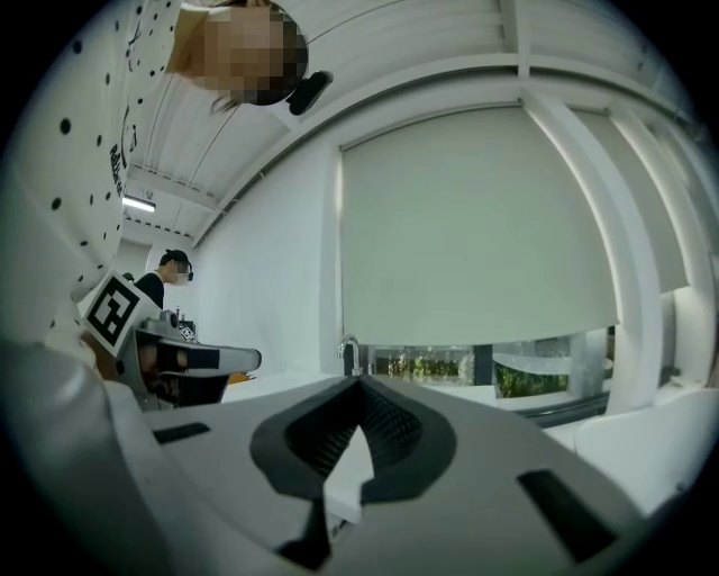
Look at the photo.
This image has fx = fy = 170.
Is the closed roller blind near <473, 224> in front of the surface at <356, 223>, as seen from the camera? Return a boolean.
true

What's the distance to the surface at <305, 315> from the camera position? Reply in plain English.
Depth: 35.5 inches.

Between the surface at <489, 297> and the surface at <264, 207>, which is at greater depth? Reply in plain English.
The farther one is the surface at <264, 207>.

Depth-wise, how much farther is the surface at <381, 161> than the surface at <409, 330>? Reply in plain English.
About 7.8 inches further away.

